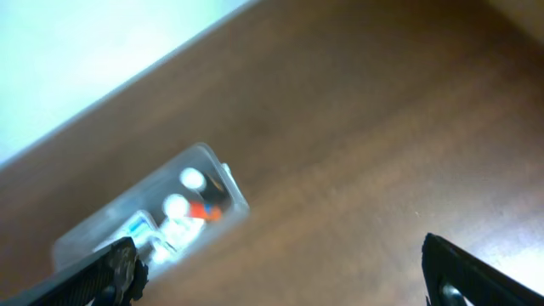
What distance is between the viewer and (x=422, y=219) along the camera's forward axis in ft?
1.422

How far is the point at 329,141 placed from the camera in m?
0.506

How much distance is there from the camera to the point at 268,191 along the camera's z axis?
0.503 m

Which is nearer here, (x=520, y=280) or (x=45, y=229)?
(x=520, y=280)

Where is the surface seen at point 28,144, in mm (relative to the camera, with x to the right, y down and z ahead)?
(-600, -20, 680)

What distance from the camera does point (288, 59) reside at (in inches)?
22.83

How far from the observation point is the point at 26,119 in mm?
626

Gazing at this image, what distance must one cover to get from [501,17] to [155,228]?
0.751m

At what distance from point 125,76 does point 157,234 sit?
0.401 metres

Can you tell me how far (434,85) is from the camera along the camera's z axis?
1.623ft

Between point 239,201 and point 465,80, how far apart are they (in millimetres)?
450

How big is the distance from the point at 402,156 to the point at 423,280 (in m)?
0.424

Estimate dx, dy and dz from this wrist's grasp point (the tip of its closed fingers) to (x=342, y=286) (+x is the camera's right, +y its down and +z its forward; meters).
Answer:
(0.114, 0.177, 0.337)

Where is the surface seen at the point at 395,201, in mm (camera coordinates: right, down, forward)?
(207, 82, 450)

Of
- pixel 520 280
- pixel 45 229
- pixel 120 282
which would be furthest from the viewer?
pixel 45 229

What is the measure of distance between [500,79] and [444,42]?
114 millimetres

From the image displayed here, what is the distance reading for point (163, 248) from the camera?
0.480 m

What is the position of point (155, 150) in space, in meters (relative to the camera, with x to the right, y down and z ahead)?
(-0.242, -0.004, 0.586)

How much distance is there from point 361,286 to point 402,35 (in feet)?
1.537

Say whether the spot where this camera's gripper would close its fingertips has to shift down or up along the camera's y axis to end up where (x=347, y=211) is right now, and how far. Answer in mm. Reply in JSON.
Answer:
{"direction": "down", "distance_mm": 65}

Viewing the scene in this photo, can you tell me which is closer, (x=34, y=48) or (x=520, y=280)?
(x=520, y=280)

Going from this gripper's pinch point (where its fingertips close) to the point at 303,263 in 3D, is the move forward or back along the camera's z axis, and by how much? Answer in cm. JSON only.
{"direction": "forward", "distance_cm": 36.0}

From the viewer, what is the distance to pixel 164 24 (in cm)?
60.8

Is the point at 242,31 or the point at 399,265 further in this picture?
the point at 242,31

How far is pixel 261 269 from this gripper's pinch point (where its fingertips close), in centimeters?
40.6

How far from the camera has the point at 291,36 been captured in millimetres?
598

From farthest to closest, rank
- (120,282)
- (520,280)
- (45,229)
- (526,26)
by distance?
(45,229) > (526,26) > (520,280) > (120,282)
